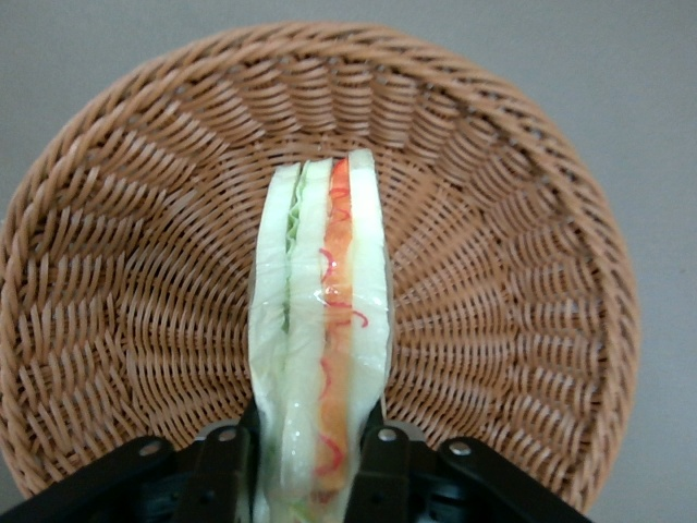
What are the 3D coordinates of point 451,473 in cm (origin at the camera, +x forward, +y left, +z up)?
(10.4, -2.5, -5.1)

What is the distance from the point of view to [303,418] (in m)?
0.127

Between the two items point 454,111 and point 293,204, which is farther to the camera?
point 454,111

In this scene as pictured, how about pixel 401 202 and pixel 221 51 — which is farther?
pixel 401 202

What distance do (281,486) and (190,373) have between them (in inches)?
5.10

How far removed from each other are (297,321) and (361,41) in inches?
4.61

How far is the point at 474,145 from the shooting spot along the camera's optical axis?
19.5 centimetres

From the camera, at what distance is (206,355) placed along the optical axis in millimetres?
232

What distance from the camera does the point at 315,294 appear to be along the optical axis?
141mm

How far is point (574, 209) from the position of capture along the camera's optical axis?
7.14 inches

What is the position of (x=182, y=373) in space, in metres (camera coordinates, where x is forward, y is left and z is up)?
(0.231, 0.093, -0.058)

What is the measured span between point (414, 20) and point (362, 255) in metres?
0.158

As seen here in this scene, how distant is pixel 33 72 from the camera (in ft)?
0.737

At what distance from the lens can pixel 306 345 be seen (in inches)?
5.31

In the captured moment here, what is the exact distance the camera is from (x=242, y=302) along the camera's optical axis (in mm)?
230

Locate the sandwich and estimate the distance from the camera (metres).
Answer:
(320, 360), 0.133 metres

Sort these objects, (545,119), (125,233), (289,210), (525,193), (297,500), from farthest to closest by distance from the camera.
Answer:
(125,233) → (525,193) → (545,119) → (289,210) → (297,500)

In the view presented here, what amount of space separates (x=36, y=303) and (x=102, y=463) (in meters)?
0.127
